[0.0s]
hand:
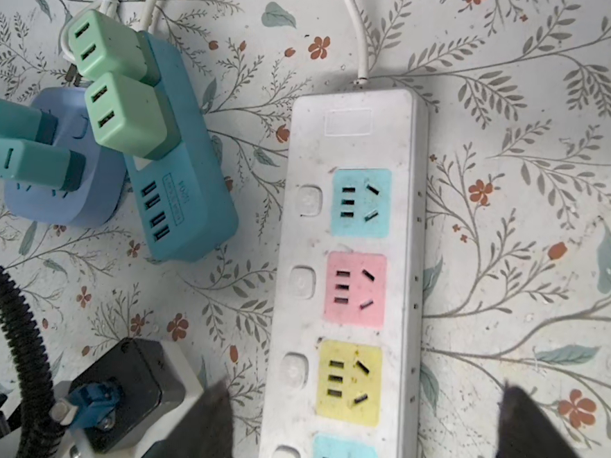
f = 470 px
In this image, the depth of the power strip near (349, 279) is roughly 0.250 metres.
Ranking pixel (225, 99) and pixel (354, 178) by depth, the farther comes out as pixel (225, 99).
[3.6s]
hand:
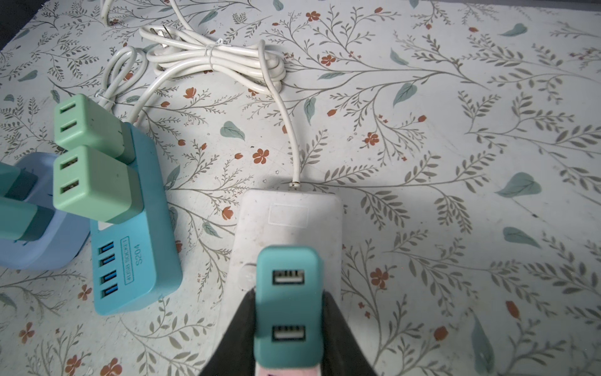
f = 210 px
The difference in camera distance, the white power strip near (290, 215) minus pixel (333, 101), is -0.066 metres.
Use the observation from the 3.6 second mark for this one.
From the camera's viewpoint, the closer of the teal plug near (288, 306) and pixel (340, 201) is the teal plug near (288, 306).
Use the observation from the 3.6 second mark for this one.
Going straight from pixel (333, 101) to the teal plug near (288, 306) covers 0.193 metres.
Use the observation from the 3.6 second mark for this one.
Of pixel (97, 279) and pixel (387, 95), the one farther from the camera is pixel (387, 95).
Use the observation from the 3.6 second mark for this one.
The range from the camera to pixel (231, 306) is 0.139 metres.
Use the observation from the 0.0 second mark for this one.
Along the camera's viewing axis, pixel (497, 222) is 0.243 metres out.
